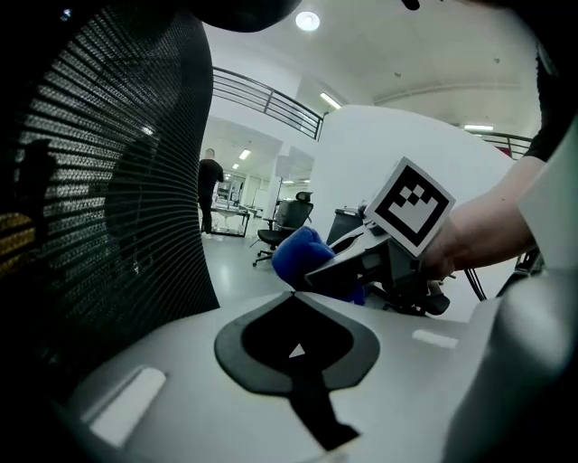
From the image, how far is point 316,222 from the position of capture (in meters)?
2.962

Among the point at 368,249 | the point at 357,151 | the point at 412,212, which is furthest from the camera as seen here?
the point at 357,151

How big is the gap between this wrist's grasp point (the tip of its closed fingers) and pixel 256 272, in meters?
1.739

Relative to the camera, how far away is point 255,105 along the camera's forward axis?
8.156 feet

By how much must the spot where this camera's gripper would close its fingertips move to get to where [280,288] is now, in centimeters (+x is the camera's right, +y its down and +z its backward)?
(-12.8, 65.8, -135.6)

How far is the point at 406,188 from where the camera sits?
0.093m

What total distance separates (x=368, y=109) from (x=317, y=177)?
1862 millimetres

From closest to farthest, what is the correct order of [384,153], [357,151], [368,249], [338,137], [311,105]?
[368,249]
[384,153]
[357,151]
[338,137]
[311,105]

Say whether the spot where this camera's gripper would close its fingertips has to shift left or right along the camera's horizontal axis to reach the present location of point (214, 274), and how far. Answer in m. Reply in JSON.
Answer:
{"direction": "left", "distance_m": 0.895}

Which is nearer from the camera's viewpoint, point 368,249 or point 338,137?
point 368,249

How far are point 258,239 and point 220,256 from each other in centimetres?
125.4

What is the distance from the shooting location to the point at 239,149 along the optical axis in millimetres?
3926

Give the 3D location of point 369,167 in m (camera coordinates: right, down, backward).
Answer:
(1.332, -0.995, -2.008)

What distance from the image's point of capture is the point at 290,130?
9.413 feet

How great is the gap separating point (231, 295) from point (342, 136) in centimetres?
344.0

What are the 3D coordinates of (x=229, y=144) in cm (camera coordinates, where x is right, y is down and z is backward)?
(-183.8, -247.9, -352.6)

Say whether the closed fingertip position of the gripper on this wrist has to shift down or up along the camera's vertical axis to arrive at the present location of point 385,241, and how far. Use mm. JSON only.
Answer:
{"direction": "up", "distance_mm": 38}

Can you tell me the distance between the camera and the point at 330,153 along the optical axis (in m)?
2.838

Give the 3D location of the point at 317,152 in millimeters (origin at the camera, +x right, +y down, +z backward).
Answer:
(691, -1942, -3267)

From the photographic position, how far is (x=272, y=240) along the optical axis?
1.742m

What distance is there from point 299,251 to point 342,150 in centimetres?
305.9

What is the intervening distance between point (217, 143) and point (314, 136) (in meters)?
2.950

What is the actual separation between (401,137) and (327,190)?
5.566 ft

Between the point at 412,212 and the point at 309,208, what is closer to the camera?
the point at 412,212

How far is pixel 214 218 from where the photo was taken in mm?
2959

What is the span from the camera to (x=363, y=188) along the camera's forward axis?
2.090 m

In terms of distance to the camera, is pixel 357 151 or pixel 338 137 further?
pixel 338 137
